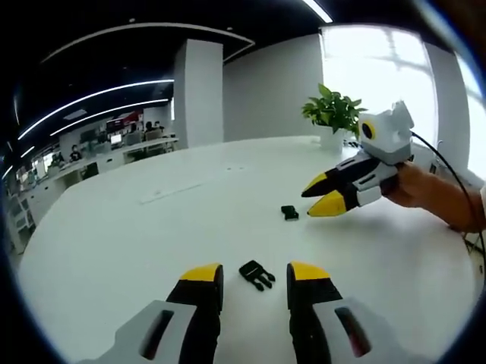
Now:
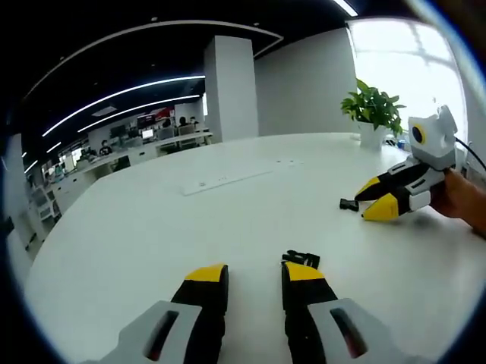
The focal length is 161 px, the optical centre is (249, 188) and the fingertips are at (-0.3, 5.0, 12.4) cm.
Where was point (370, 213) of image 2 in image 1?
[316, 210]
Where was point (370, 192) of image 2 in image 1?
[317, 189]
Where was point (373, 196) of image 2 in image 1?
[321, 192]
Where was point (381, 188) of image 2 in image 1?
[329, 184]
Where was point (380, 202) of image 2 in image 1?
[325, 198]
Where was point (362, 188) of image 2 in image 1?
[309, 185]
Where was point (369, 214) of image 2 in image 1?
[315, 212]
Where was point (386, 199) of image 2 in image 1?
[332, 196]
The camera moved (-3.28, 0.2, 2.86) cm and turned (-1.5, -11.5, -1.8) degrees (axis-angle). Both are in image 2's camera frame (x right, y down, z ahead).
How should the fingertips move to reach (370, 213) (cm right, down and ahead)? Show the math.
In image 1: (316, 210)
Lens distortion: too large to triangulate
Depth ≈ 14.9 cm
Right of the camera ≈ 14.3 cm
Down from the camera ≈ 3.0 cm
Offset = (right, down, depth) - fingertips = (14.3, 3.0, 14.9) - (-0.3, 5.0, 12.4) = (14.6, -2.0, 2.5) cm
Between the fingers? no
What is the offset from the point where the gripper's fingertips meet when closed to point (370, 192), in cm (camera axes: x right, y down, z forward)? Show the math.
In image 1: (317, 189)
Lens distortion: too large to triangulate
Depth ≈ 18.1 cm
Right of the camera ≈ 17.2 cm
Down from the camera ≈ 0.7 cm
Offset = (right, down, depth) - fingertips = (17.2, 0.7, 18.1) - (-0.3, 5.0, 12.4) = (17.5, -4.3, 5.7) cm
Between the fingers? no
